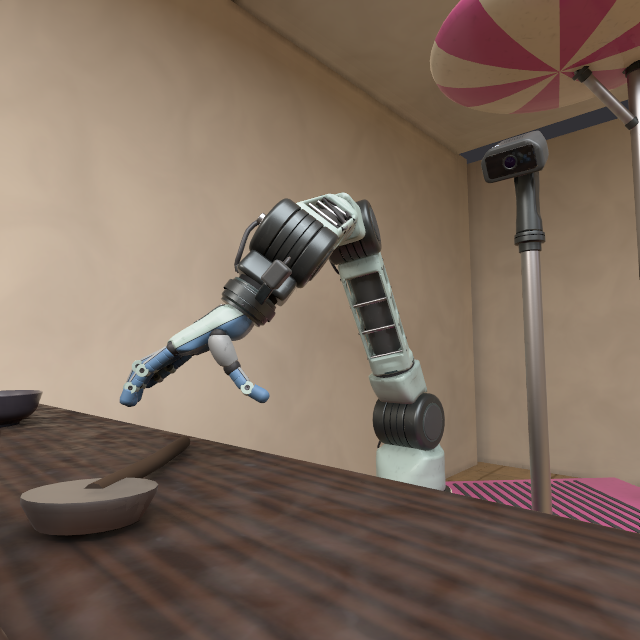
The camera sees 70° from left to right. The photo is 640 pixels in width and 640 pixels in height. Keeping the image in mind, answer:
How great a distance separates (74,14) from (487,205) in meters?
3.381

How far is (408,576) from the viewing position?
0.813 ft

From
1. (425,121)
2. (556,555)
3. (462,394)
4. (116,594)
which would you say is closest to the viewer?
(116,594)

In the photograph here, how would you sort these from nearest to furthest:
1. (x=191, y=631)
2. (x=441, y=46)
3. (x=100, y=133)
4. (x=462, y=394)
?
(x=191, y=631)
(x=441, y=46)
(x=100, y=133)
(x=462, y=394)

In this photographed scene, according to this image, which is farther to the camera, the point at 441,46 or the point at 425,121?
the point at 425,121

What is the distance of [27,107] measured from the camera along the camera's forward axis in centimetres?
151.4

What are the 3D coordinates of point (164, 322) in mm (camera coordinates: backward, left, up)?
(-1834, 631, -10)

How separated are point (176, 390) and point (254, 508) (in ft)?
5.238

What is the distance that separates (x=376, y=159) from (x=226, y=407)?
1.941m

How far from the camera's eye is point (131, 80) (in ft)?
5.869

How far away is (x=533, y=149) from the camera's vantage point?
73.1 centimetres

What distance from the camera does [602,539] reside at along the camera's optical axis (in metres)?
0.293

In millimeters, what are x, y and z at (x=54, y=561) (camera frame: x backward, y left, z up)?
(-271, 159, -145)

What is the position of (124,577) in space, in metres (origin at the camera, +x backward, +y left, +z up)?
(-0.251, 0.108, -0.143)

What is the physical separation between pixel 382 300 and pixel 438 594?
73.9 centimetres

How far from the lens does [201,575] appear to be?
9.91 inches

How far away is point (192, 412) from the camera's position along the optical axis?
190.4 centimetres

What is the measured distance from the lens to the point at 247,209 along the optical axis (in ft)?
7.167

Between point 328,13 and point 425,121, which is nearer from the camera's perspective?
point 328,13

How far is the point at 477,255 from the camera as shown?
4.078 meters

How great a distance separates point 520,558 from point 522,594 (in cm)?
4.3

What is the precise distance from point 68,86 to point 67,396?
1099 millimetres

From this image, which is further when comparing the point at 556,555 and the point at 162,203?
the point at 162,203
